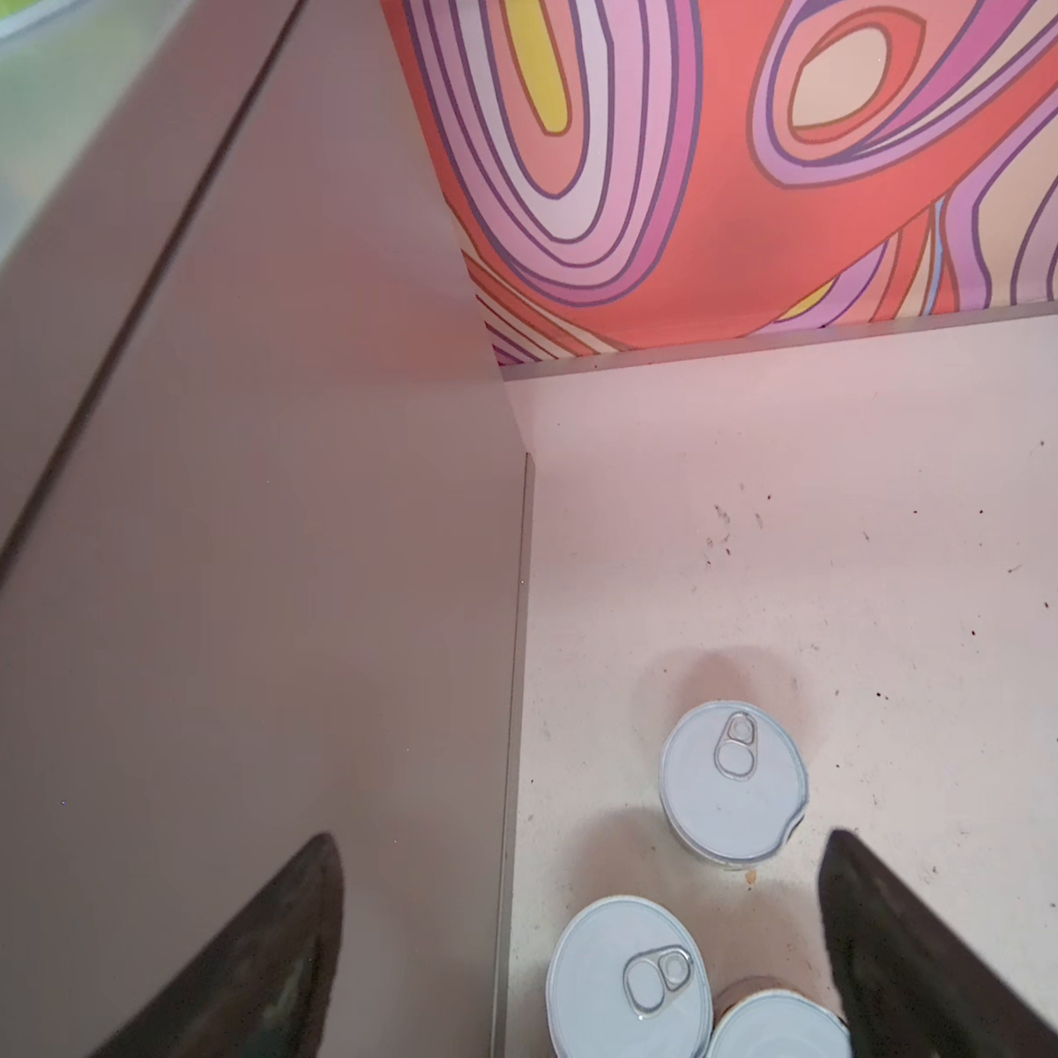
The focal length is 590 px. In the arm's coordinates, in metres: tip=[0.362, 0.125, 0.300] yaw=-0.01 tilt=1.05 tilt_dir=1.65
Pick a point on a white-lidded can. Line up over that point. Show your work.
White-lidded can: at (625, 975)
Where the gripper would land: (644, 912)
Gap right in the picture ~ -0.011 m
Gap up in the picture ~ -0.023 m
Picture right, in the arm's axes = (cos(yaw), sin(yaw)) = (cos(-0.01), sin(-0.01)) = (1.000, -0.010)
Picture up, in the arm's axes = (-sin(yaw), cos(yaw)) = (0.010, 1.000)
Move = gap right * picture right + gap up * picture up = -0.011 * (1.000, -0.010) + (-0.023) * (0.010, 1.000) = (-0.011, -0.023) m
Target = tip + move = (0.362, 0.125) + (-0.011, -0.023) = (0.351, 0.102) m
Distance to move = sqrt((-0.011)**2 + (-0.023)**2) = 0.025 m
Lined up to begin with (within 0.02 m)? 0.025 >= 0.02, so no
